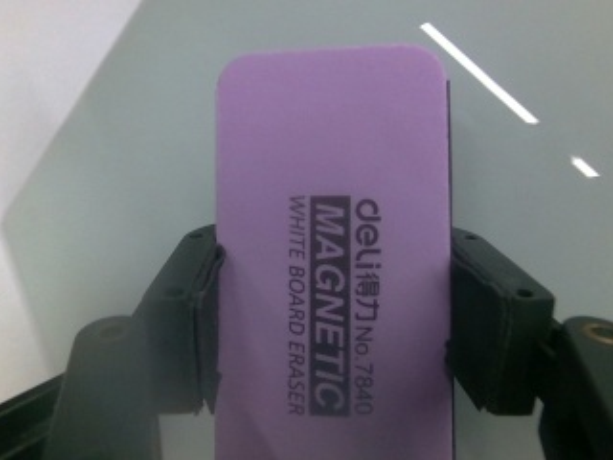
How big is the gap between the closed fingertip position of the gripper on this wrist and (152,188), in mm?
84

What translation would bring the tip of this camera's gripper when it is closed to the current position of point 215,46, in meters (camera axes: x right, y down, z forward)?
(-0.037, -0.072, 0.034)

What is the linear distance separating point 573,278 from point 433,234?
2.13 inches

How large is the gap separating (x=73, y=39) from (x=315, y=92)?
35.8cm

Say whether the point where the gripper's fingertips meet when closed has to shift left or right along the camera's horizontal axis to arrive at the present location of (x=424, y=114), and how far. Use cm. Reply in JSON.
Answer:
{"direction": "right", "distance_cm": 1.9}

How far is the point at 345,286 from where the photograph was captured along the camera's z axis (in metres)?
0.09

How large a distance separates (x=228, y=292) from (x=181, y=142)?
0.09 meters

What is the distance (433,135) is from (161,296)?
2.36 inches

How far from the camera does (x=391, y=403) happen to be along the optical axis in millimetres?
84

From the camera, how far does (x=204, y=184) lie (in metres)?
0.15

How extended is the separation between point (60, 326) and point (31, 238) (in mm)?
50

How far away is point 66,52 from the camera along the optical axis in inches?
13.14

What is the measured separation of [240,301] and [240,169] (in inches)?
1.10

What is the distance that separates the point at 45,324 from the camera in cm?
19.8

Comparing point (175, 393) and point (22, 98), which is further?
point (22, 98)

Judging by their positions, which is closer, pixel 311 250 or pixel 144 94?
pixel 311 250

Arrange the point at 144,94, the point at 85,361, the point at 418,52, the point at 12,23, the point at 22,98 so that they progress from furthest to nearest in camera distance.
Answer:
the point at 12,23, the point at 22,98, the point at 144,94, the point at 418,52, the point at 85,361

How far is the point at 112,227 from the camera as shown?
17.3cm

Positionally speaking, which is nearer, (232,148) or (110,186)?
(232,148)

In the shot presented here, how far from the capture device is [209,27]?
14.8 cm

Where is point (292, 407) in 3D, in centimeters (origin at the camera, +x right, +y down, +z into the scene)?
(-0.3, 3.6, 8.5)

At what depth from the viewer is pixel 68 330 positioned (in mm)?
188

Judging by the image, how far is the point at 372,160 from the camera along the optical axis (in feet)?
0.28

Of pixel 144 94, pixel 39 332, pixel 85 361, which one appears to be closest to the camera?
pixel 85 361

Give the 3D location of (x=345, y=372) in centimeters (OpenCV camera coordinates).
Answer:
(0.8, 2.9, 8.5)

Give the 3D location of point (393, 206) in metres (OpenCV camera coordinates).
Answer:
(0.017, -0.005, 0.084)

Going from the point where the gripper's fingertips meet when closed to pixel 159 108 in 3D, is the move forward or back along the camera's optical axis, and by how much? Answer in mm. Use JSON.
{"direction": "forward", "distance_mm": 47}
